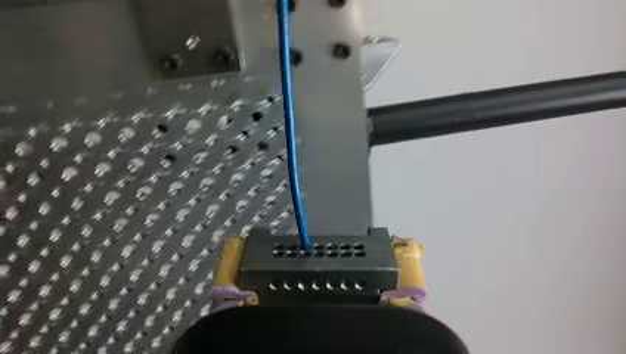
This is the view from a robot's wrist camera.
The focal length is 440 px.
1. For this image, is the camera closer to the spot at (511, 334) or not, when compared with the spot at (214, 143)?
no
2. What's the range from the camera to the spot at (226, 227)?
approximately 30.8 cm
3. Which is closer to where the photo was taken from, the spot at (239, 27) or the spot at (406, 18)?
the spot at (239, 27)
4. what depth is the spot at (449, 179) at
approximately 36.2 cm
5. If I'm looking through this camera, how far away is the spot at (496, 334)?
approximately 44.0 cm
